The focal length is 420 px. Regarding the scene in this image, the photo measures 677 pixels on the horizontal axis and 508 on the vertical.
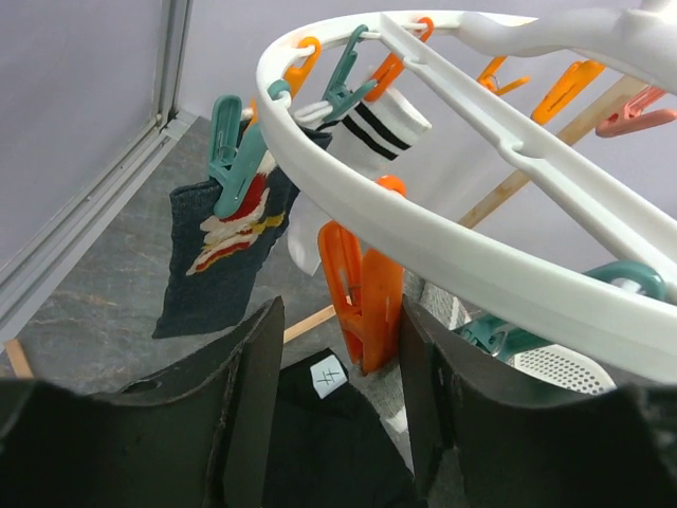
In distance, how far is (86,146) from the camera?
0.56 m

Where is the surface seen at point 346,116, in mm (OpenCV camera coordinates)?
(2, -121, 360)

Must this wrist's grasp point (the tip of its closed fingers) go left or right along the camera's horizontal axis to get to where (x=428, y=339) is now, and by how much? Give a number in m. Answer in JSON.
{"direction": "right", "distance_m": 0.022}

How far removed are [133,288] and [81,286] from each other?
58 millimetres

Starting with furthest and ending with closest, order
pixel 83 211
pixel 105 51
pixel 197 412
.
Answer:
1. pixel 83 211
2. pixel 105 51
3. pixel 197 412

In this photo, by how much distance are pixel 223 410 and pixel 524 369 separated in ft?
2.52

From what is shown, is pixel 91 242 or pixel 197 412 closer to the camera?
pixel 197 412

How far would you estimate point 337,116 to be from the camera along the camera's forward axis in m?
0.33

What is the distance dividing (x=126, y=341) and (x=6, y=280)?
0.16 metres

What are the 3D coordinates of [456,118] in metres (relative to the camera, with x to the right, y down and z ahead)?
(0.171, -0.211, 0.633)

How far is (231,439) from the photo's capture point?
8.0cm

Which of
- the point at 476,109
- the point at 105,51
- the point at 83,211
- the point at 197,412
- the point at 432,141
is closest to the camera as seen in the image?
the point at 197,412

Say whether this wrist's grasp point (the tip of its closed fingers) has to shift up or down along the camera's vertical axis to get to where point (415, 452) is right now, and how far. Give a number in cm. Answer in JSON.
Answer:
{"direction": "down", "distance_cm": 3.6}

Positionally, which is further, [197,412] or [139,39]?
[139,39]

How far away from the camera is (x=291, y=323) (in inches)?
23.81

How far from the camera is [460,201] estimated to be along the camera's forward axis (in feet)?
2.46

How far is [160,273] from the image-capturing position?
55.9 cm

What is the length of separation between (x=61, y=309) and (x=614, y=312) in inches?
22.10

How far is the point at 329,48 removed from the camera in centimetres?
24.3

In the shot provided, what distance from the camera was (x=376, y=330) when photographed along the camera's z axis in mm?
133

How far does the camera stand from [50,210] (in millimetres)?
543

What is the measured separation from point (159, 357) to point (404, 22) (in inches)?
17.72

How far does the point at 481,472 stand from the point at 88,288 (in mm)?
561

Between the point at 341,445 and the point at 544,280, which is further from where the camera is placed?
the point at 341,445

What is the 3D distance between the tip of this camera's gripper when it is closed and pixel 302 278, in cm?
50.6

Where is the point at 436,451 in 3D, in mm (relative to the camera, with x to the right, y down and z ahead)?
(20, 42, 88)

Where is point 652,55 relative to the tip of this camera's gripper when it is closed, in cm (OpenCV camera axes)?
(12.8, -10.1, 1.9)
